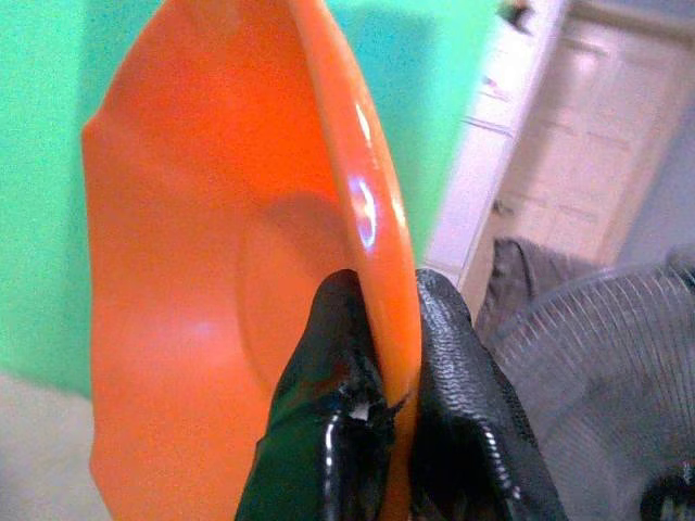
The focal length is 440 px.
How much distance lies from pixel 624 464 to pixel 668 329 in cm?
12.8

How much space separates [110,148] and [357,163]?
165 millimetres

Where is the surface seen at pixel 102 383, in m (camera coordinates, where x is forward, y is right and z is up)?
(0.203, -0.113, -0.059)

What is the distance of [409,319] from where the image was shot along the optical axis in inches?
2.42

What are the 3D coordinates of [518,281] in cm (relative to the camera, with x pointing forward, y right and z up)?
(71.8, 27.9, -4.2)

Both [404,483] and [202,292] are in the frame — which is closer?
[404,483]

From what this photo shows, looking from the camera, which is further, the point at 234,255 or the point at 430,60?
the point at 430,60

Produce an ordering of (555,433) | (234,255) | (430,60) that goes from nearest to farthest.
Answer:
(234,255) < (430,60) < (555,433)

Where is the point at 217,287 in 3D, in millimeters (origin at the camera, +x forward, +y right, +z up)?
(187, -55, -13)

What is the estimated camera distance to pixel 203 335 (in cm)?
19.0

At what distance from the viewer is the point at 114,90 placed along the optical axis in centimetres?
17.6

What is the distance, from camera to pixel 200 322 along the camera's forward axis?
0.627 ft

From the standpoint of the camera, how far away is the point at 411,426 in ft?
0.200

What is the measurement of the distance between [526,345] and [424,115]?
0.264 meters

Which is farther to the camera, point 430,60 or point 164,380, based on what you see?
point 430,60

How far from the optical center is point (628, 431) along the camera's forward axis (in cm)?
39.4

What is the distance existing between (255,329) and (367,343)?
0.126 meters

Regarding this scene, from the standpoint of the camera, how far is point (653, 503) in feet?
1.275

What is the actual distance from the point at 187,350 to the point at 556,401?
0.363 metres

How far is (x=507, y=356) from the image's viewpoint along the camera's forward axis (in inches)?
17.43

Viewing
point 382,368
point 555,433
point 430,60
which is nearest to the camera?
point 382,368

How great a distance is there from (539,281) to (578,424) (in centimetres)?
34.2

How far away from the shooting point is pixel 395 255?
2.43 inches
